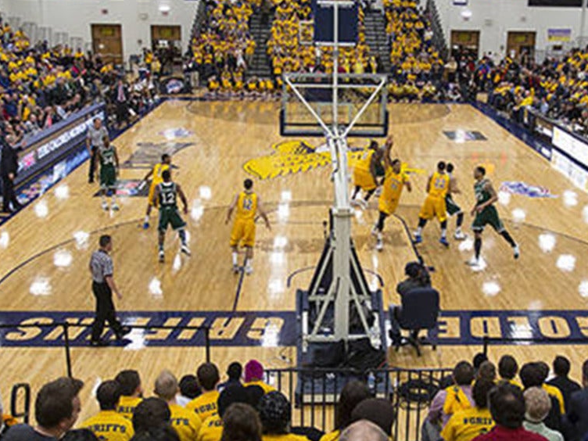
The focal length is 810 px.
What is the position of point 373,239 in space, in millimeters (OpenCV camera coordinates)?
(1419, 342, 14449)

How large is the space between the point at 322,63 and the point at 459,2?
380 inches

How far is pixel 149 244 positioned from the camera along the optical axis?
46.7ft

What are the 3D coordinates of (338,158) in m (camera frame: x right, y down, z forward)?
(0.51, -0.72, 9.39)

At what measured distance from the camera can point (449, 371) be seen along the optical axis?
30.3 feet

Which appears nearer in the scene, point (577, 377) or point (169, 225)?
point (577, 377)

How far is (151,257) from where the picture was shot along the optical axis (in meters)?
13.5

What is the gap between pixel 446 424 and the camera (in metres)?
5.20

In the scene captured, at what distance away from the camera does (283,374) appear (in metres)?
9.58

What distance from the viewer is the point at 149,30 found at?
1572 inches

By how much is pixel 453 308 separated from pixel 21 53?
25.5 m

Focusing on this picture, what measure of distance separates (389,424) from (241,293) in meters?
7.84

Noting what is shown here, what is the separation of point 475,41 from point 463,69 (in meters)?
6.32

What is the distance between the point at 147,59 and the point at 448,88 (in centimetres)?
1300

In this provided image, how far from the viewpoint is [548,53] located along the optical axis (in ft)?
130

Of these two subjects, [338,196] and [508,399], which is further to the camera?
[338,196]

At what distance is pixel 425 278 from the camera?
975cm

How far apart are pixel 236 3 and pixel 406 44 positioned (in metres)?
8.28

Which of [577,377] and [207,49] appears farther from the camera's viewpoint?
[207,49]

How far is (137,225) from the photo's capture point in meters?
15.4

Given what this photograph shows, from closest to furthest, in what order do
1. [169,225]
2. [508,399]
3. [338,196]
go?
1. [508,399]
2. [338,196]
3. [169,225]

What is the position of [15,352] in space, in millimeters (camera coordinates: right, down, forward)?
(-3436, 1630, 10238)

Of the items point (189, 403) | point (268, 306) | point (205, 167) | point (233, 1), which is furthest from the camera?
point (233, 1)
